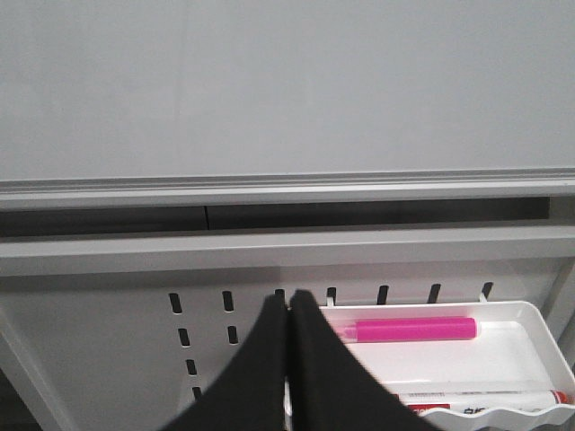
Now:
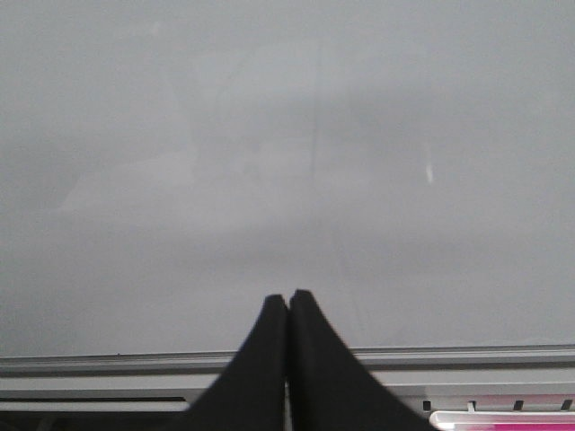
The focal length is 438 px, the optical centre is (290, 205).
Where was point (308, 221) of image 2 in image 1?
out of view
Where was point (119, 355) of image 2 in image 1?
out of view
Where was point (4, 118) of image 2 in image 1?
out of view
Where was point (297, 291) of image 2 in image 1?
on the gripper
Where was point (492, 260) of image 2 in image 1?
[360, 20]
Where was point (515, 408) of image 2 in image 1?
[379, 300]
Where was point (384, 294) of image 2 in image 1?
[228, 71]
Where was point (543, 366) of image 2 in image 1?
[409, 226]
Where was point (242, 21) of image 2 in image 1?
out of view
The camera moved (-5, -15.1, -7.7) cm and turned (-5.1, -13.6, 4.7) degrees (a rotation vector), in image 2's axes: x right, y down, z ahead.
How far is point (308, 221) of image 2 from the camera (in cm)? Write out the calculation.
Same point in image 1: out of view, so can't triangulate
Depth ≈ 26.5 cm
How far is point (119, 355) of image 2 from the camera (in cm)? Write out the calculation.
Same point in image 1: out of view, so can't triangulate
Depth ≈ 38.8 cm
